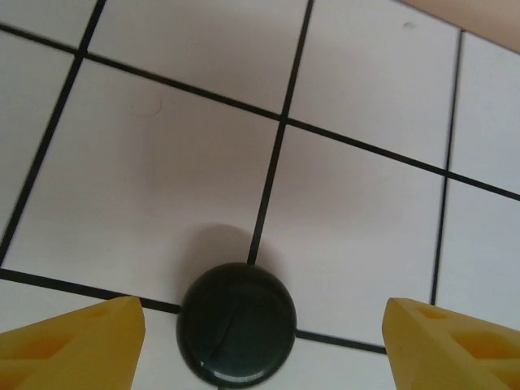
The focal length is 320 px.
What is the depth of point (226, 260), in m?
0.146
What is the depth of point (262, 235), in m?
0.152
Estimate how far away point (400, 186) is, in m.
0.173
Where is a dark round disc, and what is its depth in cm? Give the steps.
Pixel: (237, 317)
Endpoints: (177, 325), (295, 325)
Size in the image = 295 - 177 = 118 px
Physical size ≈ 4.8 cm
Depth = focal length · physical size / size in the image = 320 · 4.8 / 118 = 13.0 cm
